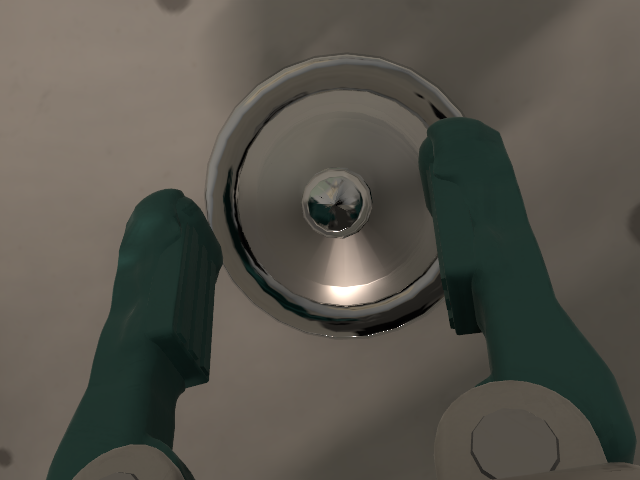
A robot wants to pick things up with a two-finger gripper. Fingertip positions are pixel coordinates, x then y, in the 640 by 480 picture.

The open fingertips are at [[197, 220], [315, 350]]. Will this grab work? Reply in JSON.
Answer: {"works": false, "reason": "misses"}

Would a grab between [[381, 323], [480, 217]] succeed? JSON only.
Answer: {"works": false, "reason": "misses"}

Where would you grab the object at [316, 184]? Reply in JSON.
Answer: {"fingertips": [[313, 136], [367, 265]]}

